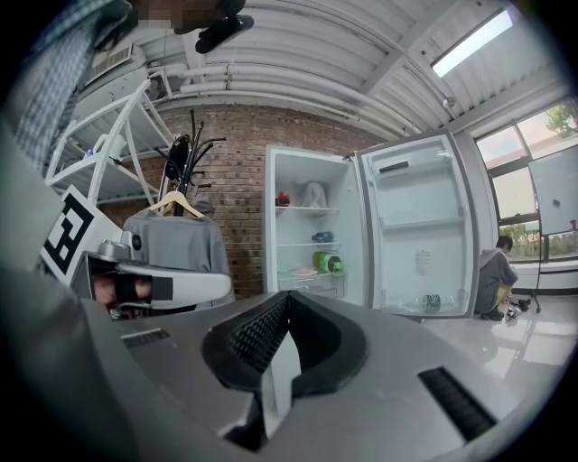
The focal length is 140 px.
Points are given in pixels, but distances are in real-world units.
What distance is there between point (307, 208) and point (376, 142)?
178.7 centimetres

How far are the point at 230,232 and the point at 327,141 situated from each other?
1.377 meters

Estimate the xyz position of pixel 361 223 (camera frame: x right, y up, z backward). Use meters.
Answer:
(0.347, 0.017, -0.615)

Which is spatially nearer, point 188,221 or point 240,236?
point 188,221

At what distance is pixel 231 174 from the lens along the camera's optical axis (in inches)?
42.62

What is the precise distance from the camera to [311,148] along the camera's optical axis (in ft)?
4.229

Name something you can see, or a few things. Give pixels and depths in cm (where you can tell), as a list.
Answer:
- plate (301,271)
- bottle (328,261): 72.4 cm
- distant fridge (312,230): 103.3 cm

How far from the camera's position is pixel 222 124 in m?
1.121

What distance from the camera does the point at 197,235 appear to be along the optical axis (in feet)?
1.772

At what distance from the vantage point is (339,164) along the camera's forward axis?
0.676m

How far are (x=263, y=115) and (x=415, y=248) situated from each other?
5.628ft

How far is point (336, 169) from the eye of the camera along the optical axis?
0.715 meters

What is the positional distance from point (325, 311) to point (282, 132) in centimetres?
156.0

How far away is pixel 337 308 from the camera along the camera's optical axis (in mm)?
75

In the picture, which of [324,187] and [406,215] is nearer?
[406,215]

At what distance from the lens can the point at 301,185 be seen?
89.9 centimetres

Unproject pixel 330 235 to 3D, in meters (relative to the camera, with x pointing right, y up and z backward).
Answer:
(0.252, -0.057, -0.834)

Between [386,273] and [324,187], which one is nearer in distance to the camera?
[386,273]
